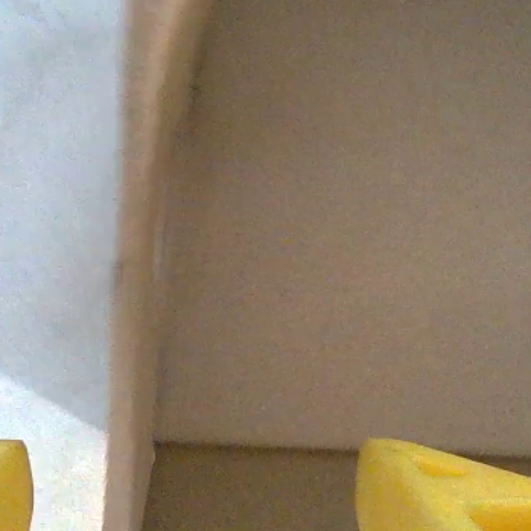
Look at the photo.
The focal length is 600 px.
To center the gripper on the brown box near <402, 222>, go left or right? right
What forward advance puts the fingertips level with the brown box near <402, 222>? about 110 millimeters
